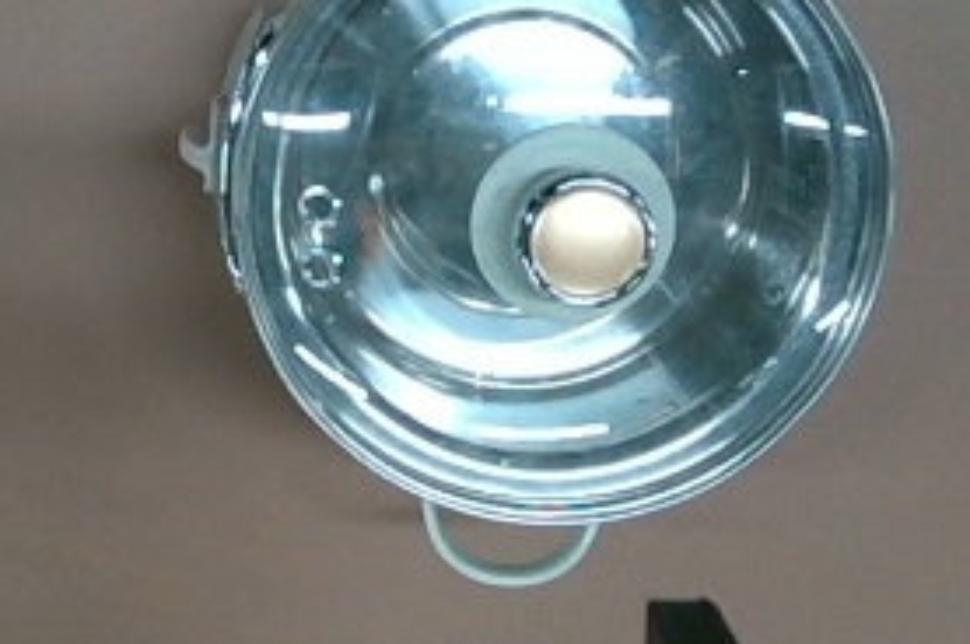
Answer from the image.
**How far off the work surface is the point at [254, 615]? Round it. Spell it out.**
zero inches

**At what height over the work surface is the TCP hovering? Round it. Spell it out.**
eighteen inches

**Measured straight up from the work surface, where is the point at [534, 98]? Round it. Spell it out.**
two inches

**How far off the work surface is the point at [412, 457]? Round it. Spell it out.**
five inches

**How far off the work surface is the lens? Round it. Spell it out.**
twenty-four inches

